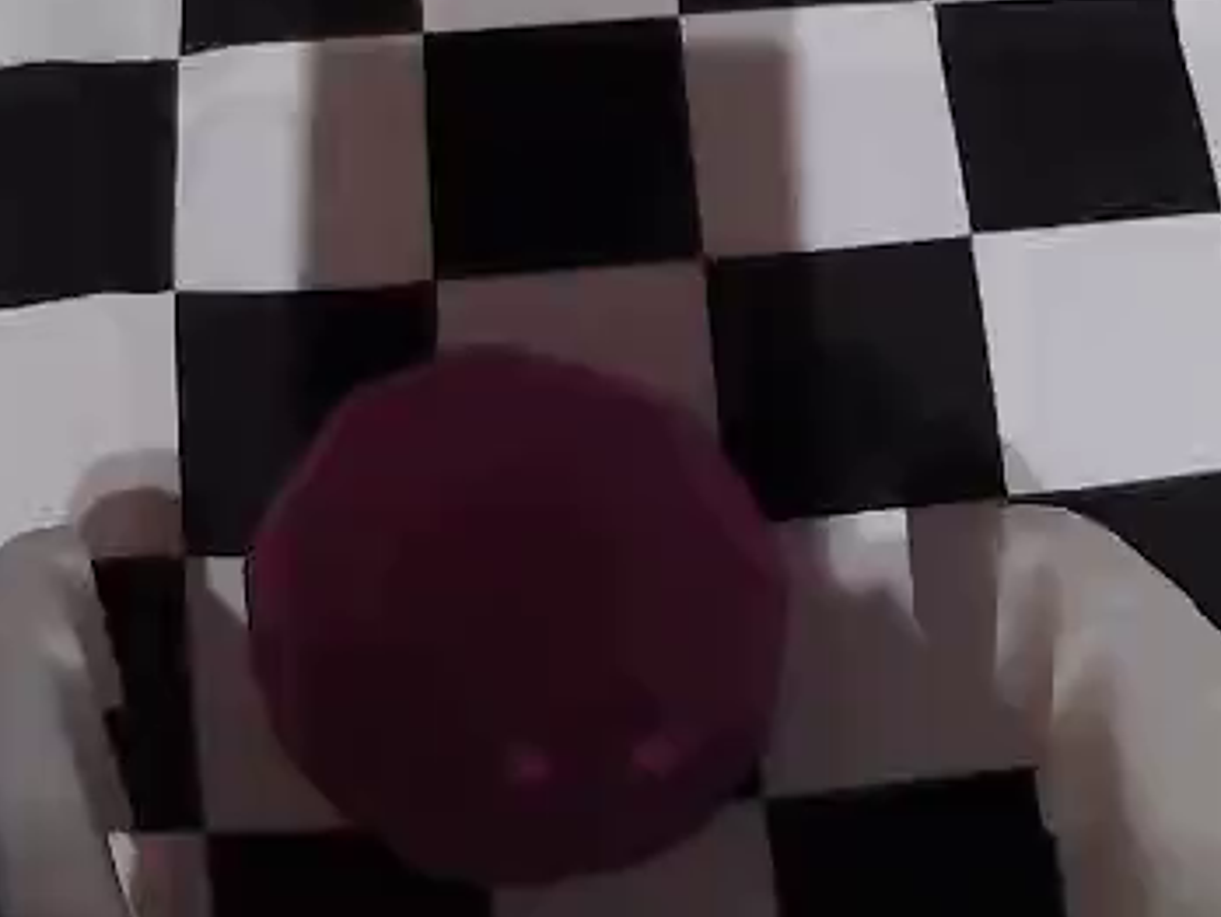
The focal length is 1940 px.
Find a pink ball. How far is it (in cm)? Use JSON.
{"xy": [516, 621], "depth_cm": 10.7}
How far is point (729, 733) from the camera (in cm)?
11.1
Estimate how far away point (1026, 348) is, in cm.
14.4
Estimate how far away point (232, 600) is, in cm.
13.3
